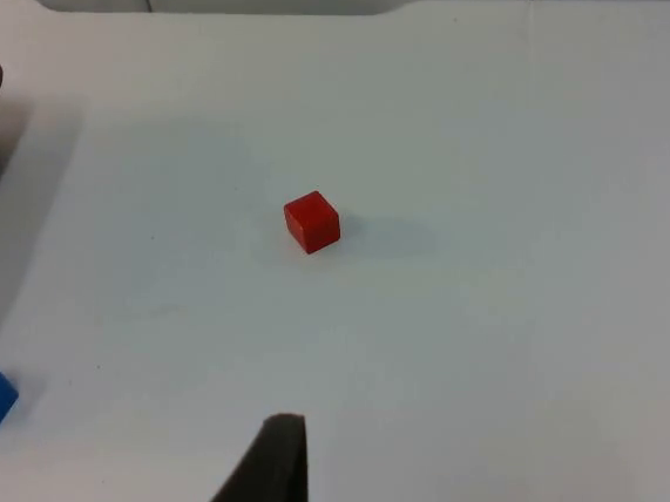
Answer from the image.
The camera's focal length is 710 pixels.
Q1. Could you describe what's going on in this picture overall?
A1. A small cube sits near the middle of a smooth, pale, mostly empty tabletop. Part of another object peeks in at the left edge, and a dark shape, probably part of the gripper, pokes in from the bottom. Soft shadows fall across the surface.

Q2. farther from camera: the small red block at (311,222) or the point at (506,415)?
A2. the small red block at (311,222)

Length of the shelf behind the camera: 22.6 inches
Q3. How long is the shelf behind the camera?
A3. The shelf behind the camera is 22.6 inches long.

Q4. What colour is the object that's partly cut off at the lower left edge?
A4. Blue

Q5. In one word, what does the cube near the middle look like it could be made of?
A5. Wood

